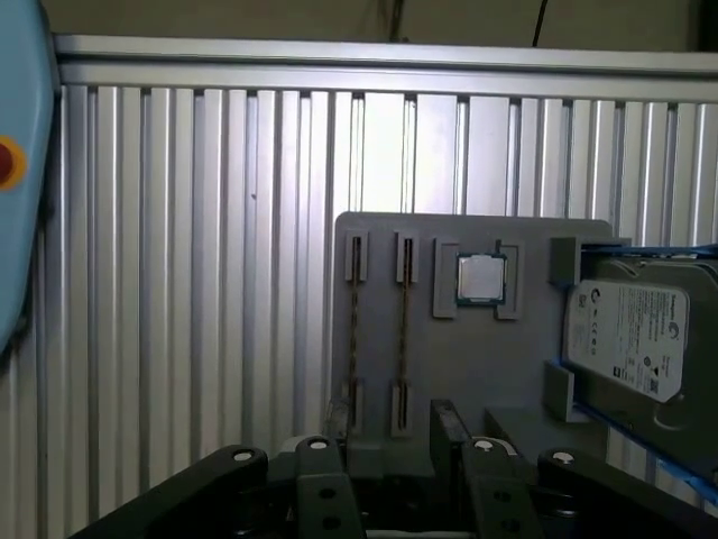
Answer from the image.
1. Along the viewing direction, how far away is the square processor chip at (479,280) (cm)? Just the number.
31.6
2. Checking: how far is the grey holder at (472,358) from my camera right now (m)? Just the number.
0.330
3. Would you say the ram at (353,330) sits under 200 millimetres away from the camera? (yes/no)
no
